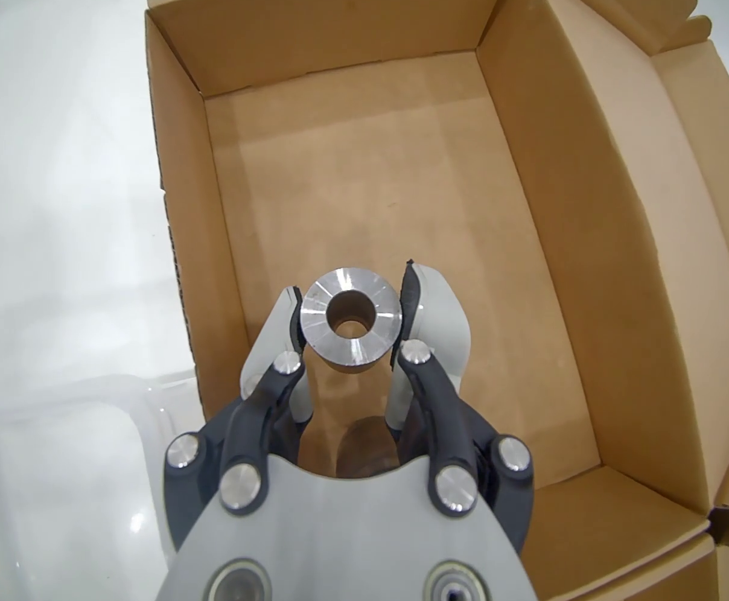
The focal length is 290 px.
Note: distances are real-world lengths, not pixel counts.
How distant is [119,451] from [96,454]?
16 mm

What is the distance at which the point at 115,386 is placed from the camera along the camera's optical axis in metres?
0.174

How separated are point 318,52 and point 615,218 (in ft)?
0.662

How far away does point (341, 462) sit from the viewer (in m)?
0.169

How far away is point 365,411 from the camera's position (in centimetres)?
17.6

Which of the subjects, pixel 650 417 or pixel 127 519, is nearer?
pixel 650 417

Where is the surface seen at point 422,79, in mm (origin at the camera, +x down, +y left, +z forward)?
(-157, -41, 195)

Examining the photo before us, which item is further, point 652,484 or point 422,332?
point 652,484

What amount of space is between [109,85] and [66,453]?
25.7 centimetres

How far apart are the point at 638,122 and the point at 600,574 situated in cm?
23.3

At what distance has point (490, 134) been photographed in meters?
0.194

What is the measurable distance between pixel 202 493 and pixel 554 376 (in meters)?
0.197

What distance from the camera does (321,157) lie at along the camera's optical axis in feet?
0.613

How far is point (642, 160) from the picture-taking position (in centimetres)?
13.9

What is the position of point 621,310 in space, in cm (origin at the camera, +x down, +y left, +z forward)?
(0.6, -13.6, 14.7)

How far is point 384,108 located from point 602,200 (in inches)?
5.74

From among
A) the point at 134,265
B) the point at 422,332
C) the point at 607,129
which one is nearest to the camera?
the point at 422,332

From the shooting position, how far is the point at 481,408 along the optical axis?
7.07 inches

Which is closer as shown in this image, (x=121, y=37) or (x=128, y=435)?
(x=128, y=435)

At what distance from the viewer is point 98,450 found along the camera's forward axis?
171 mm

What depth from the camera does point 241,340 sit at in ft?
0.538

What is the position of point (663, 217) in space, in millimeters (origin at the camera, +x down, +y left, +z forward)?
(-42, -151, 135)

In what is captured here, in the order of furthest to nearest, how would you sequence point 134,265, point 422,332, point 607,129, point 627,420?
point 134,265, point 627,420, point 607,129, point 422,332
